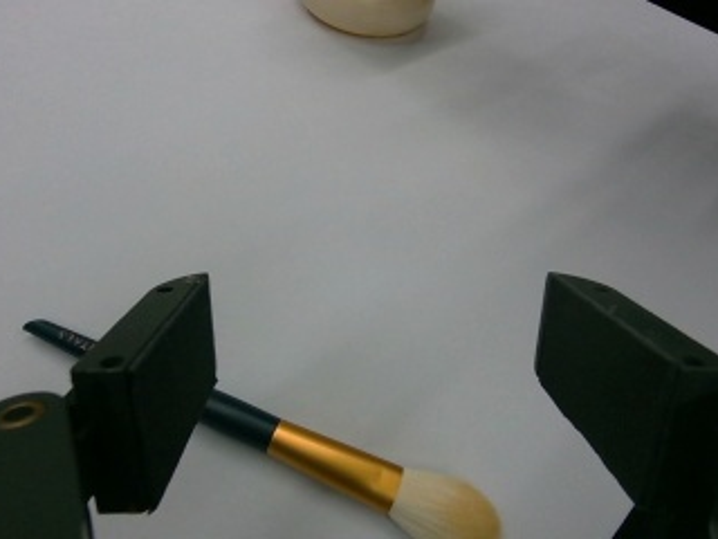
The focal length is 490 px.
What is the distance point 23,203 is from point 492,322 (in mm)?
218

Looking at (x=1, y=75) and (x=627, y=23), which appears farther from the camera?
(x=627, y=23)

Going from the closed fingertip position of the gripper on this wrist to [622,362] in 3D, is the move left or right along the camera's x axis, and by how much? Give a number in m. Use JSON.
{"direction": "right", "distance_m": 0.037}

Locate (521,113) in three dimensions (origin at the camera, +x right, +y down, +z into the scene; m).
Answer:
(0.107, -0.103, 0.324)

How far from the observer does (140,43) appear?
0.298 meters

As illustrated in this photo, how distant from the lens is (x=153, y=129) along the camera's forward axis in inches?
10.02

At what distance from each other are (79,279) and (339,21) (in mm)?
245

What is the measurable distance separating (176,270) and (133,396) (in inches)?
5.86

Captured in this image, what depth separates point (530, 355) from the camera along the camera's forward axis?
0.699 ft

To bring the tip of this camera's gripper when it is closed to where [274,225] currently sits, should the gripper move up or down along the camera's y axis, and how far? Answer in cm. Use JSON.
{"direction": "up", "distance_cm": 2.7}

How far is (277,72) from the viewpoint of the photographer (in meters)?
0.305

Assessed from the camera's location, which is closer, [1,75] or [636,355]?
[636,355]

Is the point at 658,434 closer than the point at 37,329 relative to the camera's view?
Yes

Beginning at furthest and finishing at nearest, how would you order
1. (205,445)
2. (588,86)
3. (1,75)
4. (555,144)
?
(588,86), (555,144), (1,75), (205,445)

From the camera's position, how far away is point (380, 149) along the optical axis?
278 mm

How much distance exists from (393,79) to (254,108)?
0.099 meters

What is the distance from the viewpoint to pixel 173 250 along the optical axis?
0.692ft

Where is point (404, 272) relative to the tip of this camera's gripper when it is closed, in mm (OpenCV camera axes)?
(16, -5, 115)

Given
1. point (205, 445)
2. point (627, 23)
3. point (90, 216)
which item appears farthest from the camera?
point (627, 23)

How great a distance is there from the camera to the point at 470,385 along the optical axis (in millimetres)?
199

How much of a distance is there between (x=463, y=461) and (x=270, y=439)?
0.072m

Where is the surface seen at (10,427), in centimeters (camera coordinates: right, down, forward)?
(-4.5, 2.0, 6.0)

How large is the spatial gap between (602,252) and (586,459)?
0.115 m

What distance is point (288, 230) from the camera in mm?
230

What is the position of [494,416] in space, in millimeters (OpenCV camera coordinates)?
(53, 58, 193)

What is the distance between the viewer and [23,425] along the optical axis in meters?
0.060

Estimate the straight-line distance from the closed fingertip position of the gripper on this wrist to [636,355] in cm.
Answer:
5.2
